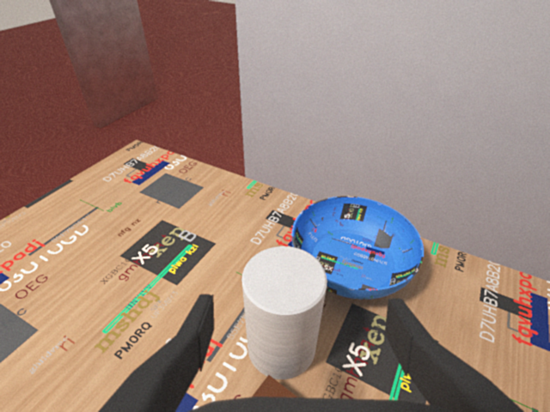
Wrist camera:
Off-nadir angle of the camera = 49 degrees
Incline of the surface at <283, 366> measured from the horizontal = 90 degrees
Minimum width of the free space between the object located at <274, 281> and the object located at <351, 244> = 0.022 meters
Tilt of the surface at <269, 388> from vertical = 90 degrees
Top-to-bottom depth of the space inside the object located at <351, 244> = 0.032 meters
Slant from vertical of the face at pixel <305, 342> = 0 degrees
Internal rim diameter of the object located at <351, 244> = 0.110 meters
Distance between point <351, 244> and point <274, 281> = 0.152 meters
